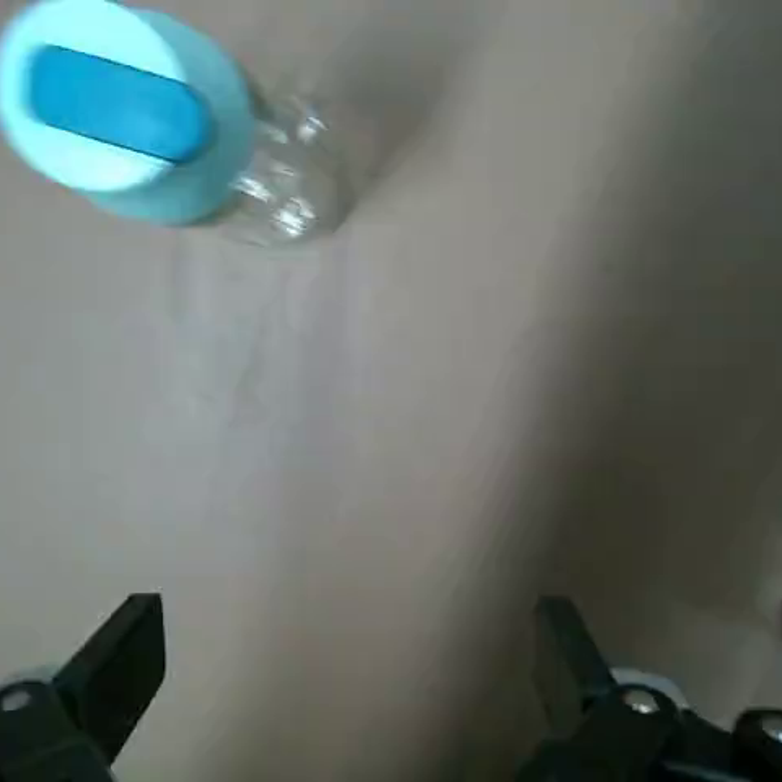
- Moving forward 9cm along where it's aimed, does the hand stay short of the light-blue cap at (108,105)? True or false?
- False
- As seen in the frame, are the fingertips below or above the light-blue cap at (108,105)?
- In the frame, the fingertips are below the light-blue cap at (108,105).
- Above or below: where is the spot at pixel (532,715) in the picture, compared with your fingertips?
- In the picture, the spot at pixel (532,715) is below the fingertips.
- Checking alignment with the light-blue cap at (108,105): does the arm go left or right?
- I'd say left.
